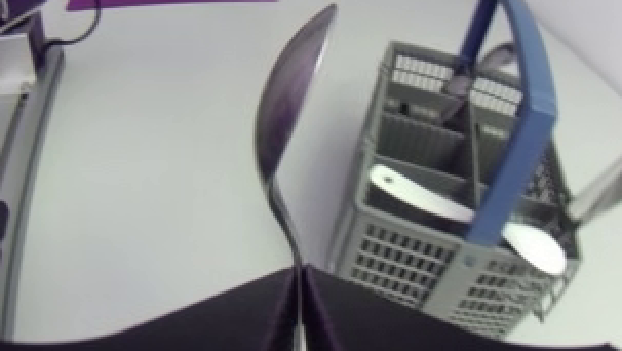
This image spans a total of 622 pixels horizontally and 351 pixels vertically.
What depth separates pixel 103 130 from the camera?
449mm

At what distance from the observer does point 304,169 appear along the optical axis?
449mm

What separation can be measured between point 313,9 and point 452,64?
0.388 m

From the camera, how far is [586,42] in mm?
770

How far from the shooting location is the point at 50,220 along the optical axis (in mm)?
357

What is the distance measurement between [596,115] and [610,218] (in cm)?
24.0

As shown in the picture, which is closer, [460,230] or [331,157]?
[460,230]

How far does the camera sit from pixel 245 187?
0.421m

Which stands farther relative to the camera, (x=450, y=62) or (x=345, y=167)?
(x=345, y=167)

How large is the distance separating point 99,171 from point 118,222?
6.8cm

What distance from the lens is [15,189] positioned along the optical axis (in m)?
0.331

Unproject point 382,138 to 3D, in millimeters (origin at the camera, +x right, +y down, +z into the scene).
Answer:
(56, -29, 363)

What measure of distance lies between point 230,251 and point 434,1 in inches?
27.05

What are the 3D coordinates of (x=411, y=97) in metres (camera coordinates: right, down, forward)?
(0.085, -0.066, 0.385)

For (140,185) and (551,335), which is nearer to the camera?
(551,335)

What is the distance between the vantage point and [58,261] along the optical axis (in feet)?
1.088

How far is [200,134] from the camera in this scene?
465 mm

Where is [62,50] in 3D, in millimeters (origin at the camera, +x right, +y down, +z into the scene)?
(-308, -153, 505)

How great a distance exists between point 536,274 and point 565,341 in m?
0.153

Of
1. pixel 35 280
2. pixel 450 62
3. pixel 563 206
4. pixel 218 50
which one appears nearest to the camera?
pixel 563 206

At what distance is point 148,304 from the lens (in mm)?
322

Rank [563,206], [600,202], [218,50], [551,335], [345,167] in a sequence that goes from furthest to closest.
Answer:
[218,50] → [345,167] → [551,335] → [563,206] → [600,202]
